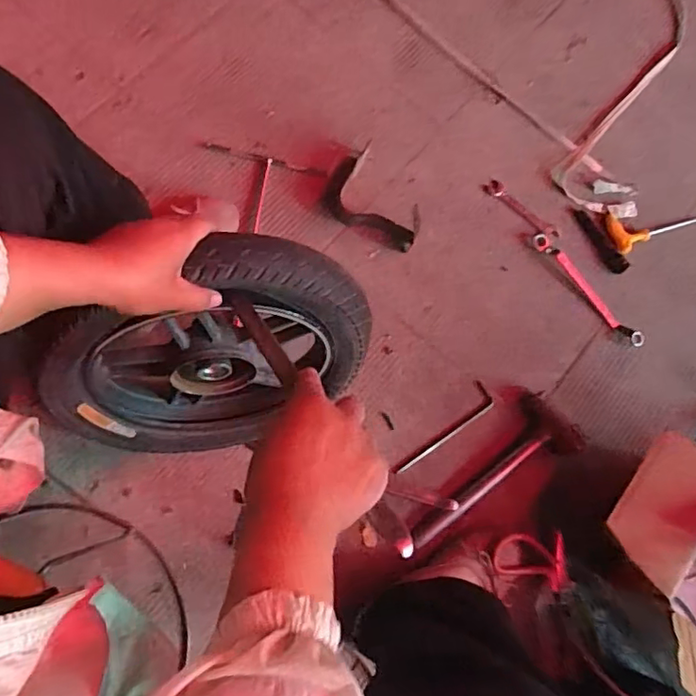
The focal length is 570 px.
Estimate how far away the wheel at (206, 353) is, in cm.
62.9
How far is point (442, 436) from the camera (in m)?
0.81
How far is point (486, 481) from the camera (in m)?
0.78
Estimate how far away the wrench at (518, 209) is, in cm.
91.0
